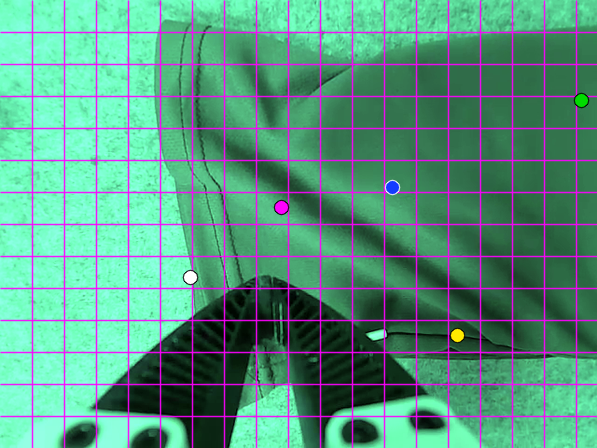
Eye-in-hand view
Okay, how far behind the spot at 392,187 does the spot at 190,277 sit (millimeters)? 29
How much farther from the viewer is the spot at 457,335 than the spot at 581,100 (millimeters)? 33
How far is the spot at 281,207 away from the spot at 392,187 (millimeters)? 48
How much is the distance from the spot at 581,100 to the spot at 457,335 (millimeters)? 112
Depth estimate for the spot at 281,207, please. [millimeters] 182
